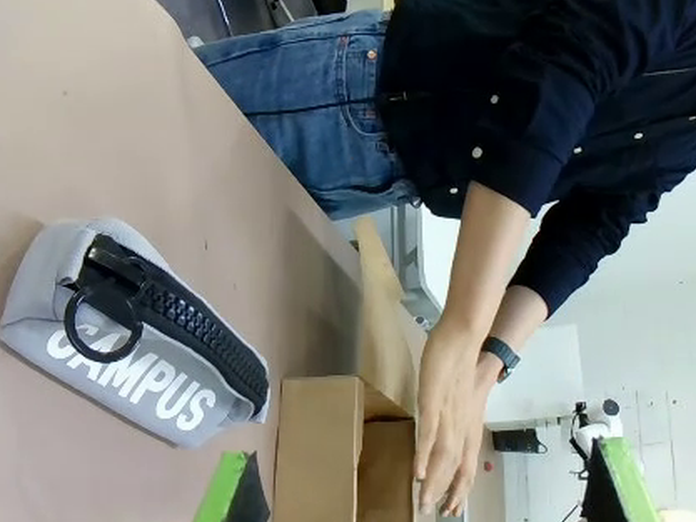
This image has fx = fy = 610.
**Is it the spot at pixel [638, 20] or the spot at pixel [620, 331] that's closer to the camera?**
The spot at pixel [638, 20].

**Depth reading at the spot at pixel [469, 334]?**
Roughly 619 millimeters.

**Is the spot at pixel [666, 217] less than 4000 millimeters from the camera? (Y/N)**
Y.

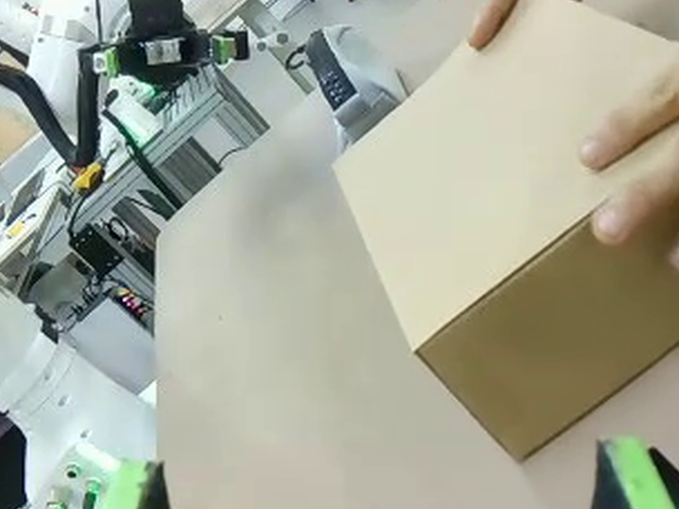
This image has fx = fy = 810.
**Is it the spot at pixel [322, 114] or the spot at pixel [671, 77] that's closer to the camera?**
The spot at pixel [671, 77].

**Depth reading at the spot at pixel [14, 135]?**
Roughly 3119 millimeters.

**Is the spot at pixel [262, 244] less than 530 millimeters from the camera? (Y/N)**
N.

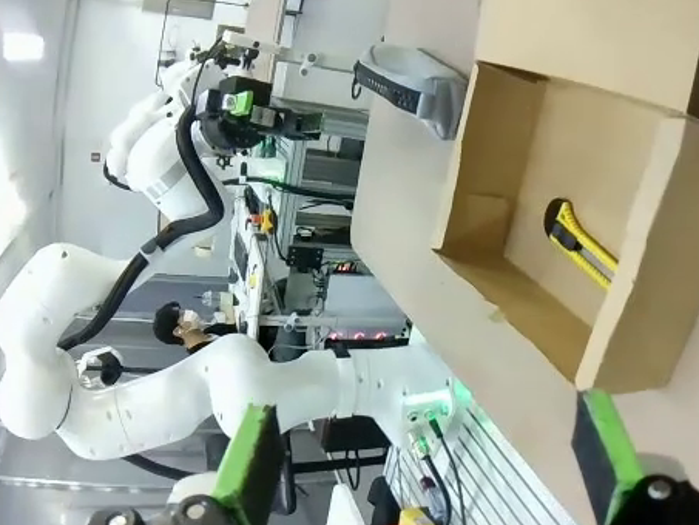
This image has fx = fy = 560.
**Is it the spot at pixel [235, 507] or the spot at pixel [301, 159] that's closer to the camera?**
The spot at pixel [235, 507].

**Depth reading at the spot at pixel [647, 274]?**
Roughly 289 millimeters.

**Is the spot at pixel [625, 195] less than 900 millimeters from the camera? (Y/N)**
Y.

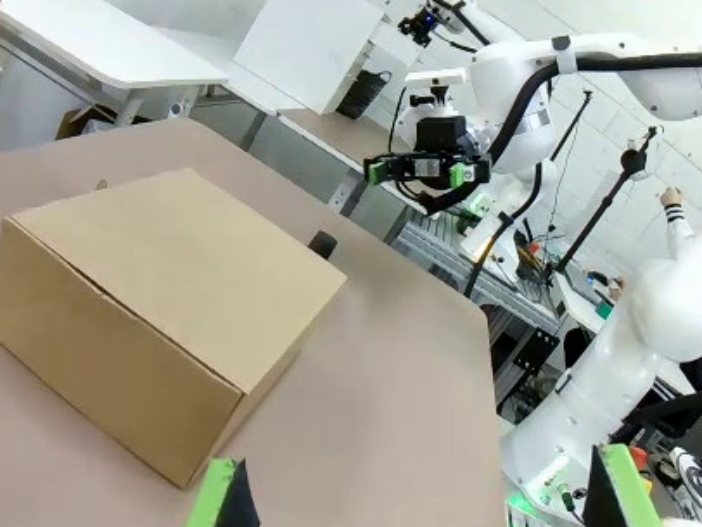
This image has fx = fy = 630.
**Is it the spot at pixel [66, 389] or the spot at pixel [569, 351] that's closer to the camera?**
The spot at pixel [66, 389].

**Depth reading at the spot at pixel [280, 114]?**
Roughly 1903 millimeters.

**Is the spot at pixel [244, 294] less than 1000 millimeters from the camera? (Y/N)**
Y.

